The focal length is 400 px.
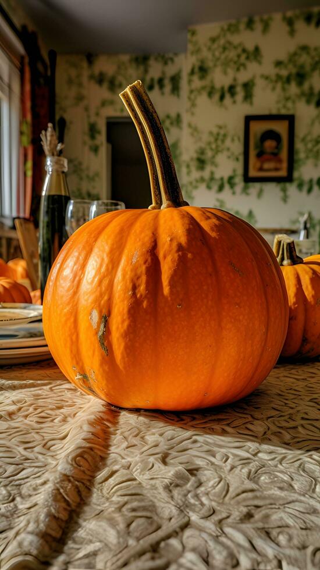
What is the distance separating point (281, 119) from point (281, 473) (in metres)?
4.39

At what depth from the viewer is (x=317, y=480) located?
315 mm

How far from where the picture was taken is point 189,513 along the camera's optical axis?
27 cm

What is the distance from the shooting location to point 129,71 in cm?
479

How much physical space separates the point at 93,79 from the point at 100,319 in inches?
200

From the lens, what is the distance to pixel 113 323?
1.46 feet

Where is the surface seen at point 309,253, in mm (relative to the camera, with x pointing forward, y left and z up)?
(1729, -640, 135)

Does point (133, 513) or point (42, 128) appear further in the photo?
point (42, 128)

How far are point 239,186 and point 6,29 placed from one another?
2.66 meters

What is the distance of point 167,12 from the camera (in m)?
3.88

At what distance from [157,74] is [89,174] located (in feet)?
4.62

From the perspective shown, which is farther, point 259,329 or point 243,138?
point 243,138

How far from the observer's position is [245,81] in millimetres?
4199

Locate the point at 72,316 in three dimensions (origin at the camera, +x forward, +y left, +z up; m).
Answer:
(0.48, 0.10, -0.04)

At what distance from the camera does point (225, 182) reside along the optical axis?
4.34 meters

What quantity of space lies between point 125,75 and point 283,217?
2525 mm

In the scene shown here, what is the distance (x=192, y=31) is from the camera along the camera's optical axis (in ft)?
13.6

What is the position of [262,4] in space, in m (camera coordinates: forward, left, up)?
(3.85, -0.98, 2.67)

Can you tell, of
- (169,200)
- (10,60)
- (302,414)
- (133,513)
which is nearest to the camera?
(133,513)

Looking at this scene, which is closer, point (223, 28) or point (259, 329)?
point (259, 329)

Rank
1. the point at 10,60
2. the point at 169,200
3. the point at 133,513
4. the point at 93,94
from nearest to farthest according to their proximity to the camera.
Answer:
1. the point at 133,513
2. the point at 169,200
3. the point at 10,60
4. the point at 93,94

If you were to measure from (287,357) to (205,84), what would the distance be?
4212 millimetres

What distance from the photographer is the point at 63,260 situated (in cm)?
53
